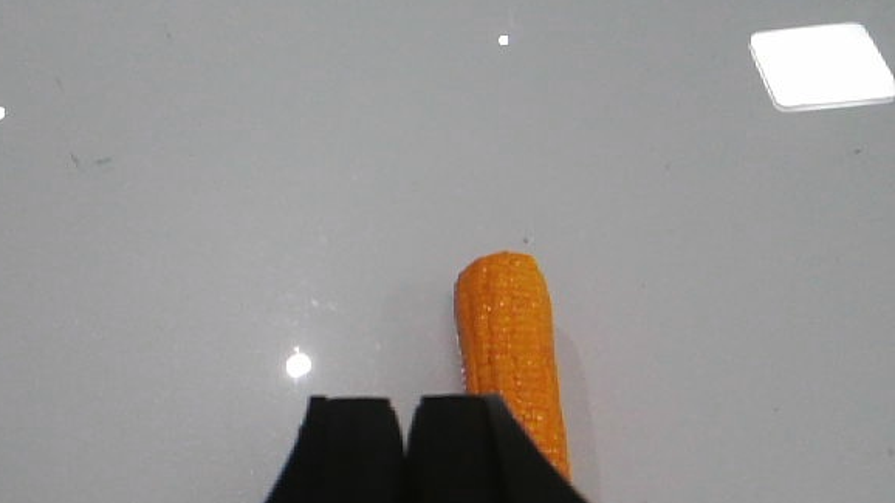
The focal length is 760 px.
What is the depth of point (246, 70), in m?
0.539
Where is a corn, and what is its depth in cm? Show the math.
Location: (500, 293)
Edges: (464, 373), (555, 362)
Apparent span = √((555 - 464)² + (373 - 362)²) = 92 px
Actual span ≈ 3.9 cm
Distance from the camera = focal length · actual span / apparent span = 760 · 3.9 / 92 = 32.2 cm
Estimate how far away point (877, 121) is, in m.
0.429
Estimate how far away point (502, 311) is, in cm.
33.2
